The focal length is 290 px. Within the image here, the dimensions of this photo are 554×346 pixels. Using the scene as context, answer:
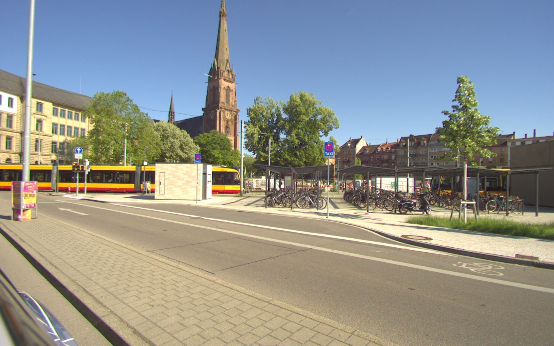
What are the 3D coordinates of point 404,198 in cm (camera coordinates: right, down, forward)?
(703, 137, 1529)

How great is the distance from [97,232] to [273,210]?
9691 mm

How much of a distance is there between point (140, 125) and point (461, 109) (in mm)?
62624

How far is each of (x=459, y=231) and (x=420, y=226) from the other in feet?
4.69

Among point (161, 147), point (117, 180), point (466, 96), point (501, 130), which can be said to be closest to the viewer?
point (501, 130)

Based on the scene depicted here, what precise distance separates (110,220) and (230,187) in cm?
2268

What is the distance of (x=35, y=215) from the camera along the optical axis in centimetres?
1096

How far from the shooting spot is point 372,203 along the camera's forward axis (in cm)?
1699

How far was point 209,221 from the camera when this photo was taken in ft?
37.7

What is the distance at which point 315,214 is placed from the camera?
13946 mm

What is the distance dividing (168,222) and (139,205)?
9.83 m

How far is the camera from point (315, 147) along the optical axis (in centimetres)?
5927

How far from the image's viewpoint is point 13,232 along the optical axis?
24.4 ft

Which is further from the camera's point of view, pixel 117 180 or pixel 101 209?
pixel 117 180

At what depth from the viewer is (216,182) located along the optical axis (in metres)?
33.8

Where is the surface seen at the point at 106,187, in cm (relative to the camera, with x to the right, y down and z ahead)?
(-2035, 187, 3516)

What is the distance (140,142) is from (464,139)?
6370cm

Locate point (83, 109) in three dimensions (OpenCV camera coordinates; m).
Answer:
(-41.27, -13.23, 62.87)

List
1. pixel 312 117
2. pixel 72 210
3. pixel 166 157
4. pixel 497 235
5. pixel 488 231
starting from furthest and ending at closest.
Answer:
pixel 166 157 > pixel 312 117 > pixel 72 210 > pixel 488 231 > pixel 497 235

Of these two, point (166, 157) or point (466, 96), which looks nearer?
point (466, 96)

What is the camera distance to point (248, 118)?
61752mm

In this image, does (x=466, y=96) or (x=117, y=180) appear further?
(x=117, y=180)

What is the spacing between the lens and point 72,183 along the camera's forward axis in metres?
35.8
